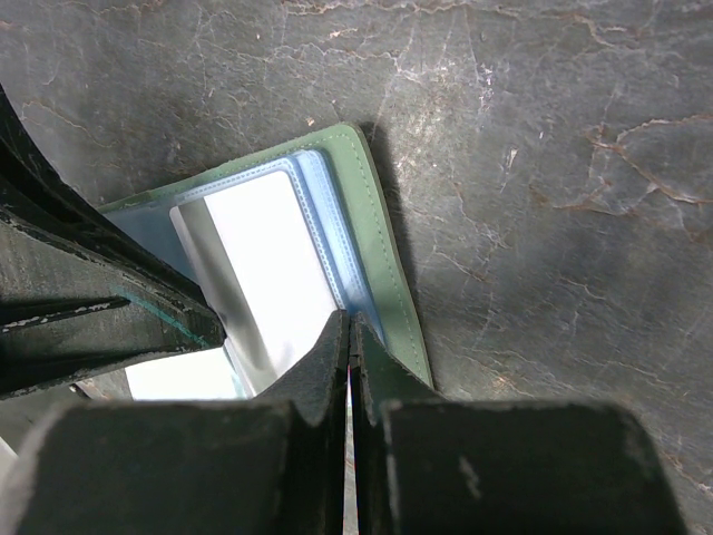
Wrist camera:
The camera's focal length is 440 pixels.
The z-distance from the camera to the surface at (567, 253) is 121 mm.
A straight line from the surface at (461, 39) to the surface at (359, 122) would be 38 mm long.
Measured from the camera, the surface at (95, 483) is 31 mm away.
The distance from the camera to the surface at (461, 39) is 118 mm.
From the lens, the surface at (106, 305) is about 148 mm away.
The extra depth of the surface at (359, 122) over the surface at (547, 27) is 29 mm.
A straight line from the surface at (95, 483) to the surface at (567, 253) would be 121 mm long.
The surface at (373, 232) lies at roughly 139 mm from the camera.
